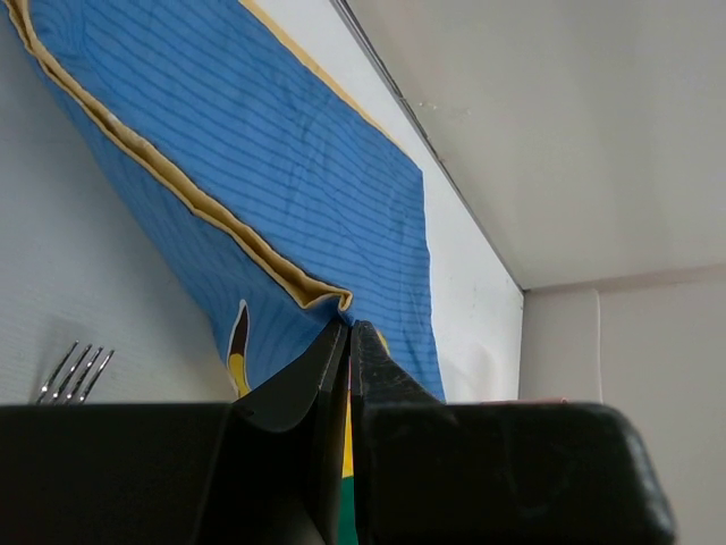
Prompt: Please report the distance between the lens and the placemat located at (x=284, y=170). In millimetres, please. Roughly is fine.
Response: 376

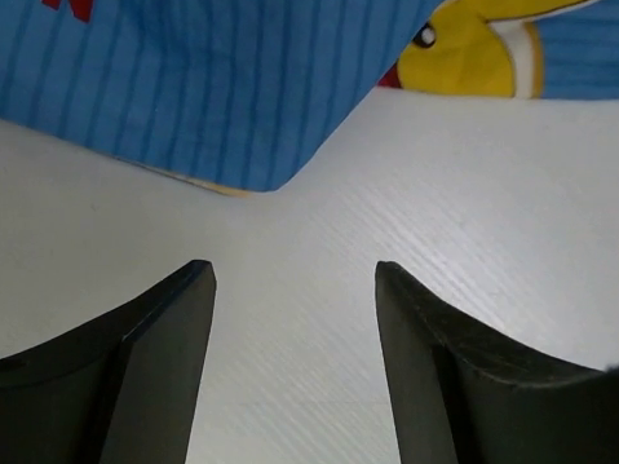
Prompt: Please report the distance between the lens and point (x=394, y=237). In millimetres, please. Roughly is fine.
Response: 265

